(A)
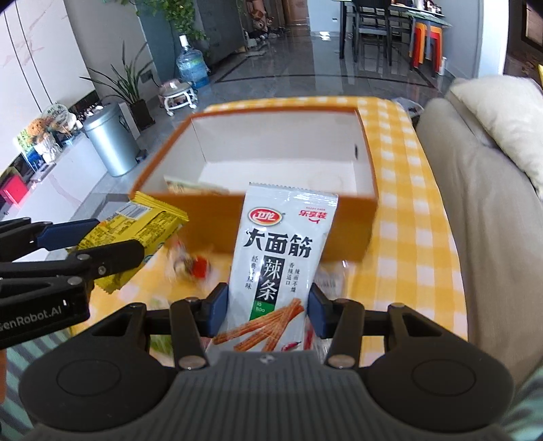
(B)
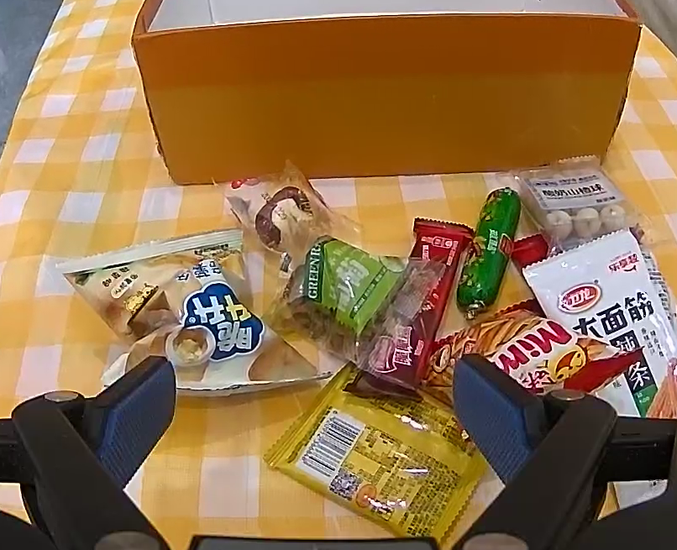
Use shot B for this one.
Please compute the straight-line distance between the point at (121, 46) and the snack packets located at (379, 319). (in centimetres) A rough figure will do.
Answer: About 38 centimeters apart.
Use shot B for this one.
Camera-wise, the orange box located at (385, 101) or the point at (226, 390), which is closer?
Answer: It's the point at (226, 390).
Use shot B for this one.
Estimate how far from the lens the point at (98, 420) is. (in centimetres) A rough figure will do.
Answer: The camera is 10 centimeters from the point at (98, 420).
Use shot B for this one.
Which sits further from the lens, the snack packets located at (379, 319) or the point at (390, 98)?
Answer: My answer is the point at (390, 98).
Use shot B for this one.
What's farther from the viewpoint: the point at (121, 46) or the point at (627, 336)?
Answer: The point at (121, 46), by depth.
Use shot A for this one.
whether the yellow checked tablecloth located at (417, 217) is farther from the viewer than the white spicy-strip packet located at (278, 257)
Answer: Yes.
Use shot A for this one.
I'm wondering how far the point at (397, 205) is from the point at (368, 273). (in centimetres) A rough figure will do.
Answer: Estimated: 13 centimeters.
